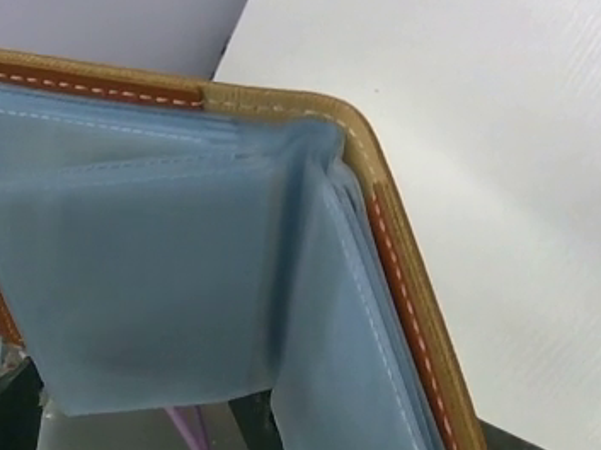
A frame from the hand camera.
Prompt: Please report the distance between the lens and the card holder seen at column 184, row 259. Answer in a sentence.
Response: Along the camera's viewing axis, the card holder seen at column 184, row 259 is 4.8 in out.

